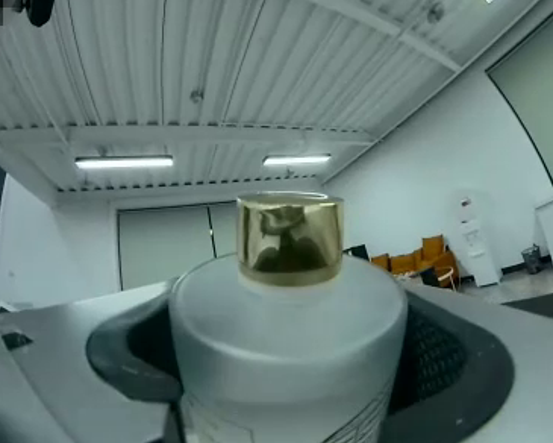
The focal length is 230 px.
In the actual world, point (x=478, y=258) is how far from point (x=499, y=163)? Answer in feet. Approximately 4.2 ft
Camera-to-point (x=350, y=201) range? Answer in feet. Approximately 16.0 ft
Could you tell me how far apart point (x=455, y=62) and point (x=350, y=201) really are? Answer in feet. Approximately 11.0 ft
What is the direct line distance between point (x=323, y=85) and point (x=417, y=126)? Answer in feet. Approximately 6.3 ft
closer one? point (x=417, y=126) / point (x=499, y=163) Point (x=499, y=163)
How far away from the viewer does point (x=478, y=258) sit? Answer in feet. Approximately 8.0 ft
